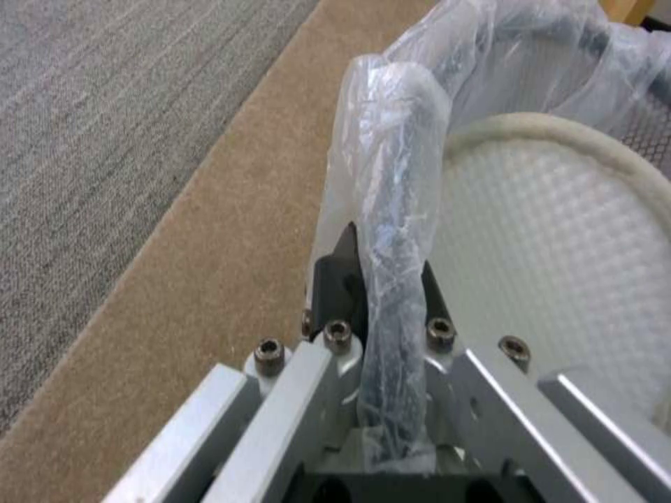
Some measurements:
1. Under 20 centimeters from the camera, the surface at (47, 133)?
No
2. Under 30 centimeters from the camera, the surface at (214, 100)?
No
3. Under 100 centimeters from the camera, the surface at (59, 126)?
Yes
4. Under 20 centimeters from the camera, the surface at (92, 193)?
No
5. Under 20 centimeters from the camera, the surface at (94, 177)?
No
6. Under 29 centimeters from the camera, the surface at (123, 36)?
No
